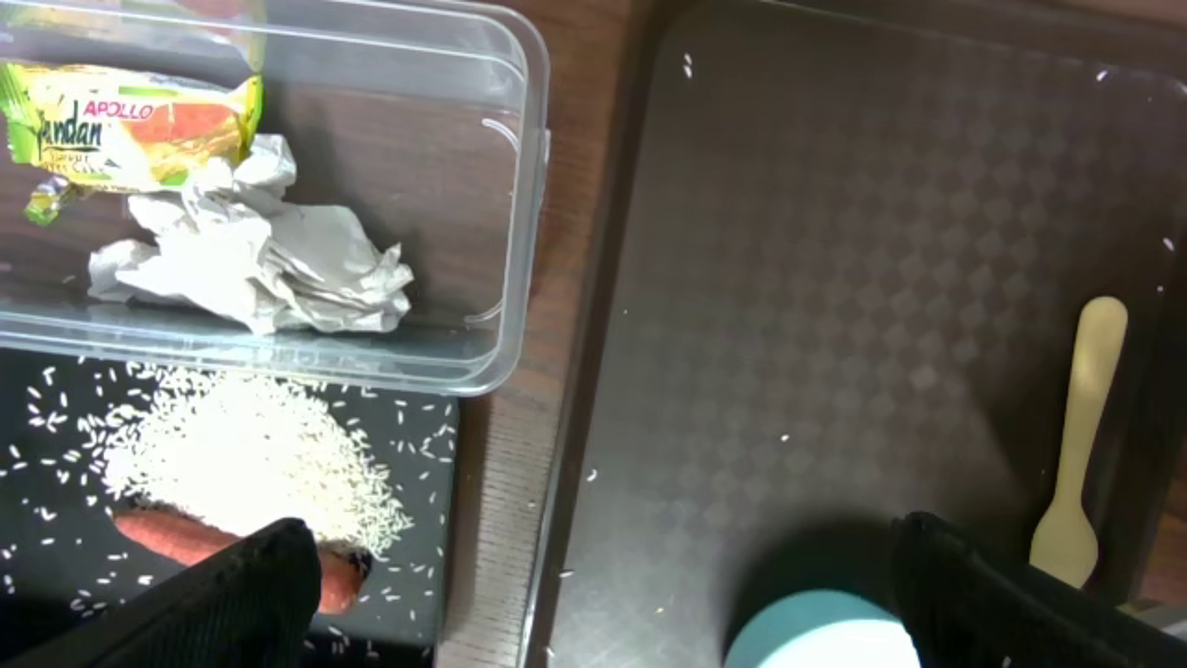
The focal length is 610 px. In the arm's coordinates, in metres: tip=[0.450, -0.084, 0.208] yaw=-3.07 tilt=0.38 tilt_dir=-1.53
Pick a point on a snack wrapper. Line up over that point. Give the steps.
Snack wrapper: pixel (121, 128)
Where the gripper would land: (590, 369)
Error right in the image ≈ -0.219 m
Error up in the image ≈ 0.113 m
Image right, in the arm's axes = (cos(yaw), sin(yaw)) = (cos(-3.07), sin(-3.07)) = (-0.997, -0.072)
Image up, in the arm's axes = (-sin(yaw), cos(yaw)) = (0.072, -0.997)
Move = error right × image right + error up × image up = -0.219 × (-0.997, -0.072) + 0.113 × (0.072, -0.997) = (0.226, -0.097) m
New position = tip + move = (0.450, -0.084) + (0.226, -0.097) = (0.676, -0.181) m
Distance to move = √(0.226² + (-0.097)²) = 0.246 m
Lined up before the move (within 0.02 m)? 0.246 ≥ 0.02, so no
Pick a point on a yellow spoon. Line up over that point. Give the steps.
Yellow spoon: pixel (1061, 546)
Where the gripper would land: (590, 369)
Error right in the image ≈ 0.242 m
Error up in the image ≈ -0.088 m
Image right, in the arm's axes = (cos(yaw), sin(yaw)) = (cos(-3.07), sin(-3.07)) = (-0.997, -0.072)
Image up, in the arm's axes = (-sin(yaw), cos(yaw)) = (0.072, -0.997)
Move = error right × image right + error up × image up = 0.242 × (-0.997, -0.072) + (-0.088) × (0.072, -0.997) = (-0.248, 0.070) m
New position = tip + move = (0.450, -0.084) + (-0.248, 0.070) = (0.202, -0.014) m
Distance to move = √((-0.248)² + 0.070²) = 0.258 m
Lined up before the move (within 0.02 m)? 0.258 ≥ 0.02, so no
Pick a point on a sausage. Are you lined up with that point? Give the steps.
Sausage: pixel (188, 540)
Where the gripper would land: (590, 369)
Error right in the image ≈ -0.208 m
Error up in the image ≈ -0.091 m
Image right, in the arm's axes = (cos(yaw), sin(yaw)) = (cos(-3.07), sin(-3.07)) = (-0.997, -0.072)
Image up, in the arm's axes = (-sin(yaw), cos(yaw)) = (0.072, -0.997)
Move = error right × image right + error up × image up = -0.208 × (-0.997, -0.072) + (-0.091) × (0.072, -0.997) = (0.201, 0.106) m
New position = tip + move = (0.450, -0.084) + (0.201, 0.106) = (0.651, 0.022) m
Distance to move = √(0.201² + 0.106²) = 0.227 m
Lined up (within 0.02 m)? 0.227 ≥ 0.02, so no
